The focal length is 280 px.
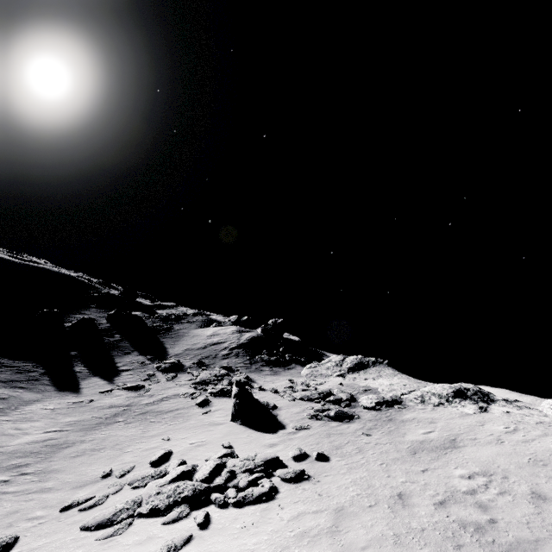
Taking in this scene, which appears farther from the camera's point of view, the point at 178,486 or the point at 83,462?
the point at 83,462

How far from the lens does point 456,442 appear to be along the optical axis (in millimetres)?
13102

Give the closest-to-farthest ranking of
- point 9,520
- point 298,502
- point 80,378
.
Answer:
1. point 298,502
2. point 9,520
3. point 80,378

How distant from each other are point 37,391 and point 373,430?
85.3 ft

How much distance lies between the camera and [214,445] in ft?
47.9

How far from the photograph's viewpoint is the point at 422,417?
1675 centimetres

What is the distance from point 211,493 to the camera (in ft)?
32.7

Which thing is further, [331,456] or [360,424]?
[360,424]

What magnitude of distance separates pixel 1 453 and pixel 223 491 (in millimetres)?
12726

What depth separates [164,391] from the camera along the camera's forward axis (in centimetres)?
2433

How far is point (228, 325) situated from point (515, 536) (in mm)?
40982

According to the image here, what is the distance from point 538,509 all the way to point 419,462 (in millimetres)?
3787

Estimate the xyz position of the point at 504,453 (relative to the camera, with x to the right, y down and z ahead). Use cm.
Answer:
(966, 751, 1169)

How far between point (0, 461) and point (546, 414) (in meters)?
29.7

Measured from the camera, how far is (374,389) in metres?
22.8

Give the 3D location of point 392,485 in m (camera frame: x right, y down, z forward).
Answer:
(4.08, 7.30, 9.63)

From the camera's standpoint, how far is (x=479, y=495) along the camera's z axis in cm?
893

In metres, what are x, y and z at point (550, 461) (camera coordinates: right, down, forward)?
(10.75, 7.28, 10.80)

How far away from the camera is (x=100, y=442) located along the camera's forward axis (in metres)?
15.8

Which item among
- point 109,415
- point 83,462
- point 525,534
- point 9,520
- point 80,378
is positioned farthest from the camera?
point 80,378

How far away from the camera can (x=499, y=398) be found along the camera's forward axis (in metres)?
18.9

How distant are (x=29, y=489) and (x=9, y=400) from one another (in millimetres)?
12916
